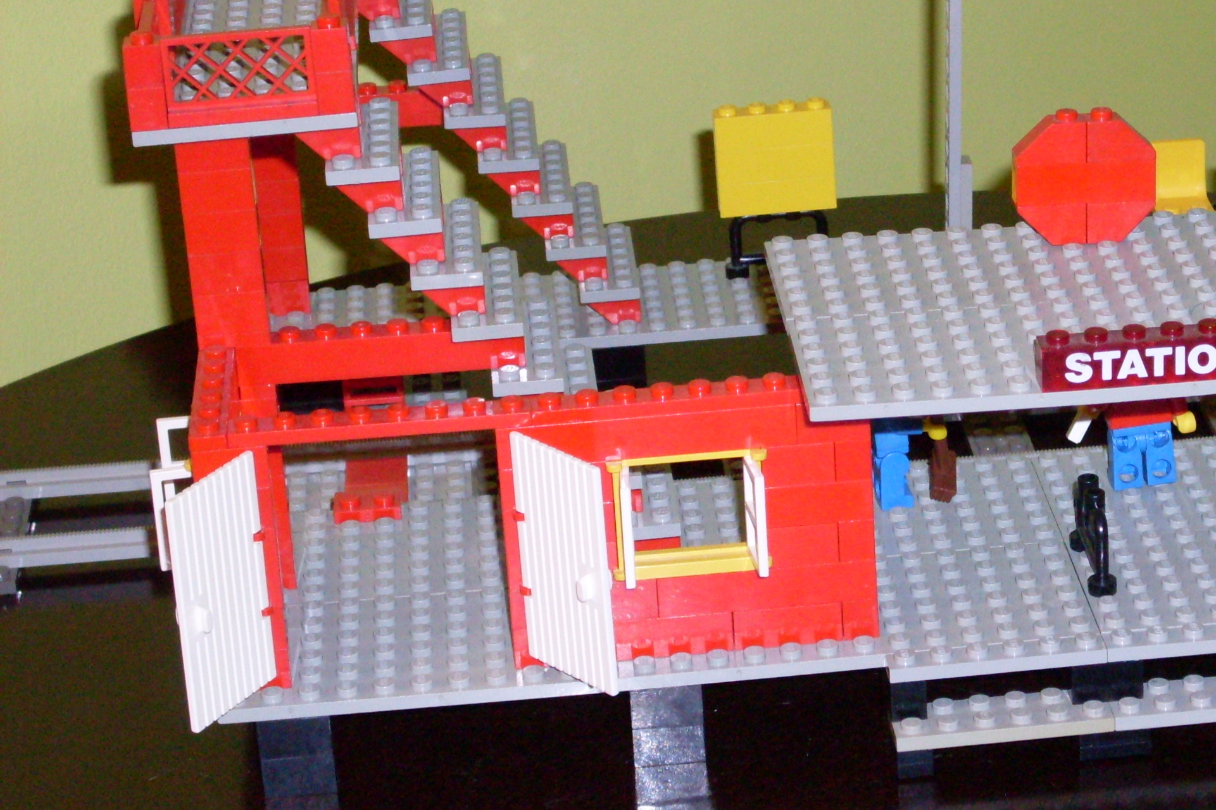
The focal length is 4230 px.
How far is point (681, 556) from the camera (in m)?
0.92
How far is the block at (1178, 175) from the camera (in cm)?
117.5
